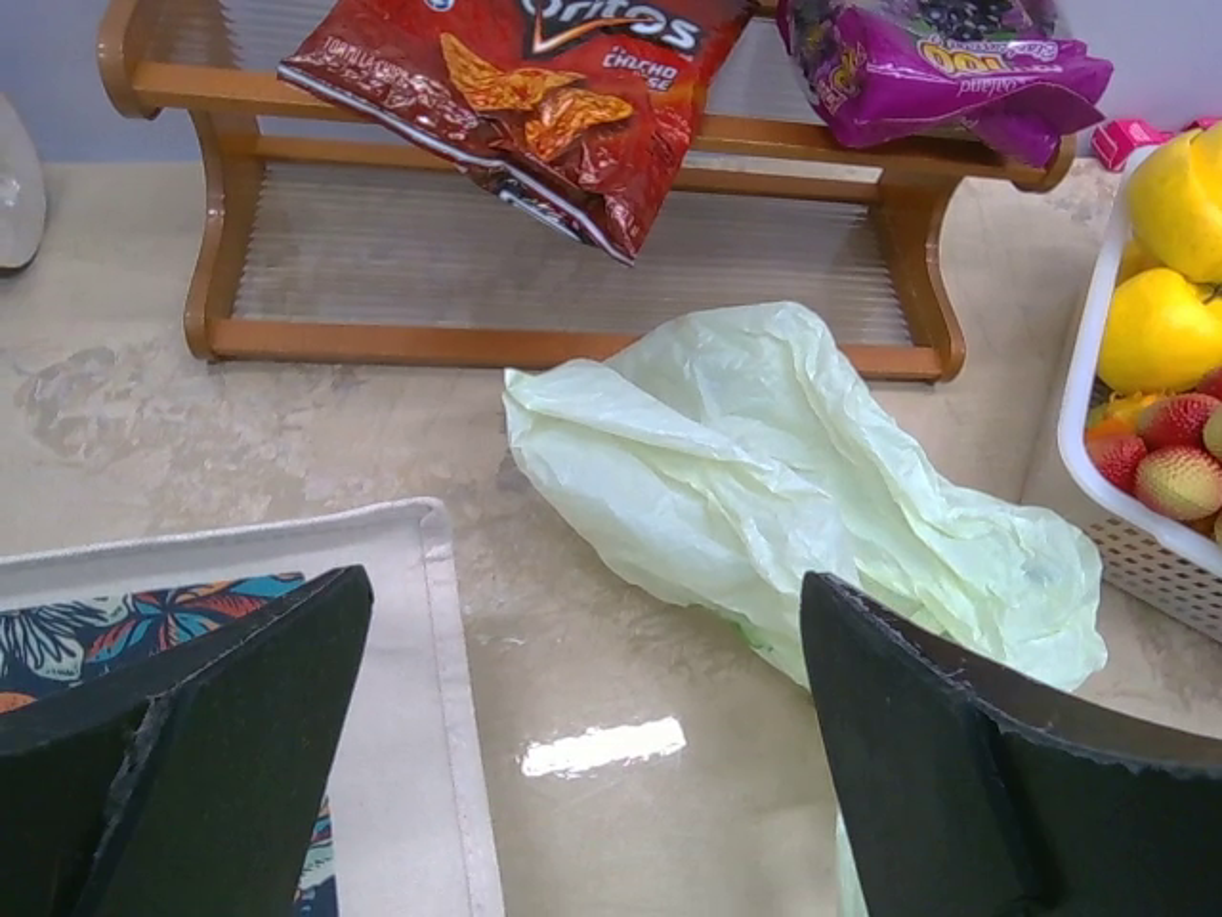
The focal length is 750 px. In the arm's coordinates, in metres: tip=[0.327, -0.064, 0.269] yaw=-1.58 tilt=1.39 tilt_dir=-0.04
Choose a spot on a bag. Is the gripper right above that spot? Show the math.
Bag: at (566, 104)
Spot straight below the gripper: (531, 780)
Offset right in the picture ≈ -0.006 m, after correcting for the viewing angle (in raw pixels, the point is right of the landing spot)
Offset up in the picture ≈ 0.254 m
Picture right, in the arm's axes = (cos(yaw), sin(yaw)) = (cos(-1.58), sin(-1.58)) = (-0.009, -1.000)
Picture up, in the arm's axes = (-sin(yaw), cos(yaw)) = (1.000, -0.009)
Move = offset right × picture right + offset up × picture up = -0.006 × (-0.009, -1.000) + 0.254 × (1.000, -0.009) = (0.254, 0.004) m
Goal = tip + move = (0.327, -0.064) + (0.254, 0.004) = (0.581, -0.060) m
Distance to move = √(0.254² + 0.004²) = 0.254 m
Lined up (within 0.02 m)? 0.254 ≥ 0.02, so no
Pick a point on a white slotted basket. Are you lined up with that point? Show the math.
White slotted basket: at (1165, 577)
Spot straight below the gripper: (531, 780)
Offset right in the picture ≈ 0.354 m
Offset up in the picture ≈ 0.104 m
Picture right, in the arm's axes = (cos(yaw), sin(yaw)) = (cos(-1.58), sin(-1.58)) = (-0.009, -1.000)
Picture up, in the arm's axes = (-sin(yaw), cos(yaw)) = (1.000, -0.009)
Move = offset right × picture right + offset up × picture up = 0.354 × (-0.009, -1.000) + 0.104 × (1.000, -0.009) = (0.101, -0.355) m
Goal = tip + move = (0.327, -0.064) + (0.101, -0.355) = (0.428, -0.419) m
Distance to move = √(0.101² + (-0.355)²) = 0.369 m
Lined up (within 0.02 m)? 0.369 ≥ 0.02, so no
